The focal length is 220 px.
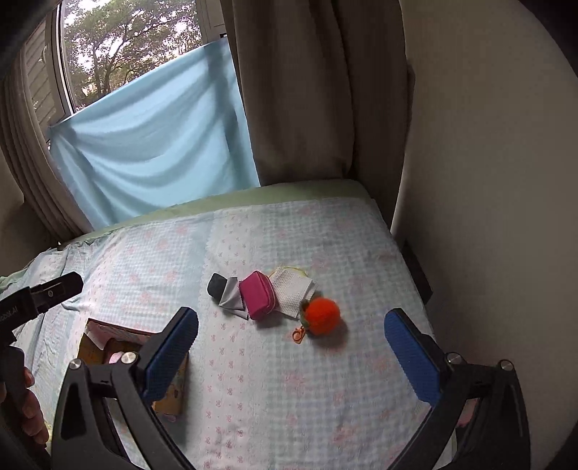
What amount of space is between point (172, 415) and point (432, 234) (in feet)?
2.84

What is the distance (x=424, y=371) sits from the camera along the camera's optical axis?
6.8cm

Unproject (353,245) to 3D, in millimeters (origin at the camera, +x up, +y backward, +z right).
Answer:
(6, -586, 174)

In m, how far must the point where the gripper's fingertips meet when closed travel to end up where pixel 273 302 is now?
0.35

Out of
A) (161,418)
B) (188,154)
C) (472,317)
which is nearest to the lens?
(161,418)

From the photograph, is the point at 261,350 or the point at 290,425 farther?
the point at 261,350

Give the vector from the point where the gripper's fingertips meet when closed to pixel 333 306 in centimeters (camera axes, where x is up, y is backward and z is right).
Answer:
(-7.9, -29.4, 8.7)

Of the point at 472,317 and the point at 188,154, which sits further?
the point at 188,154

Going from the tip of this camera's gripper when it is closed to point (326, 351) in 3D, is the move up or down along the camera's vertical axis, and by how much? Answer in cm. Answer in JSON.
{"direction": "down", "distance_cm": 17.5}

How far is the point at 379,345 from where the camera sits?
402mm

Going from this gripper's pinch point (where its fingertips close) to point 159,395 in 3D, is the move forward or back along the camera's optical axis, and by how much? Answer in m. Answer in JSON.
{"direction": "back", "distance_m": 0.065}

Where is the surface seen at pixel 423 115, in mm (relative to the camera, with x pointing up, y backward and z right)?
(407, -498, 415)

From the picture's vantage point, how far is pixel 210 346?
0.46 metres

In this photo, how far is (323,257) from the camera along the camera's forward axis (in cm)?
57.8

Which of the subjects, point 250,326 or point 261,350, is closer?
point 261,350

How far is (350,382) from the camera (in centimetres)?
36.2

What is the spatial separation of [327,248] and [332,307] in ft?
0.68

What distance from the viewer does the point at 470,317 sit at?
42.3 cm

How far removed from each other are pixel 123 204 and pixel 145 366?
56.24 inches

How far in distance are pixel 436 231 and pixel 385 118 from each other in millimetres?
411

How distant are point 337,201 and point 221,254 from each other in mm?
404

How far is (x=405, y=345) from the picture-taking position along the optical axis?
0.09m

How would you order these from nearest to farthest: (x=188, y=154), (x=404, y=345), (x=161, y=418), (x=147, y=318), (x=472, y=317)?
(x=404, y=345), (x=161, y=418), (x=472, y=317), (x=147, y=318), (x=188, y=154)

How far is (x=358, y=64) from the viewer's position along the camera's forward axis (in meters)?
0.50

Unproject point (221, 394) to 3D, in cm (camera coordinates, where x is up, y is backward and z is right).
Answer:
(-30.7, -37.7, -14.0)

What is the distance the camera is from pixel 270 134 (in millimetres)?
700

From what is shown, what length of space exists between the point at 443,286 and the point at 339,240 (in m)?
0.38
